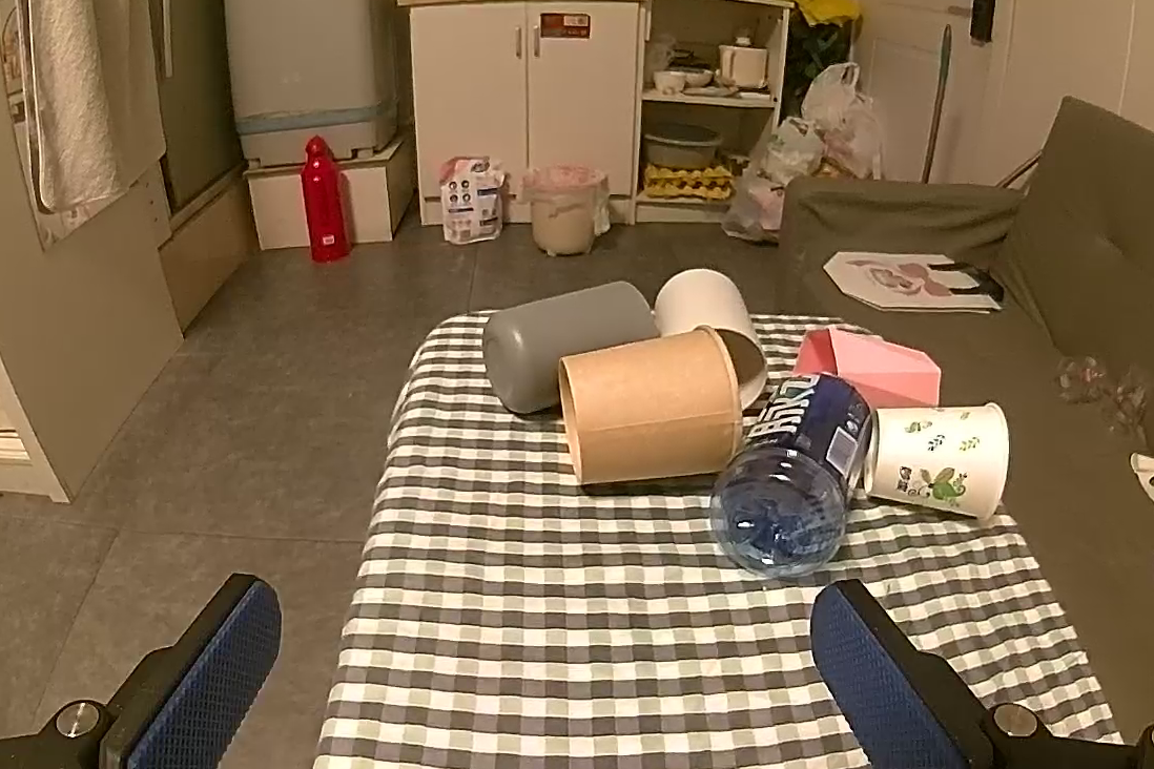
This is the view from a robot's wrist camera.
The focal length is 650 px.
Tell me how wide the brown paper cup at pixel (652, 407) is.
92 millimetres
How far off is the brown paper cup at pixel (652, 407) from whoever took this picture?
The brown paper cup at pixel (652, 407) sits about 331 millimetres away.
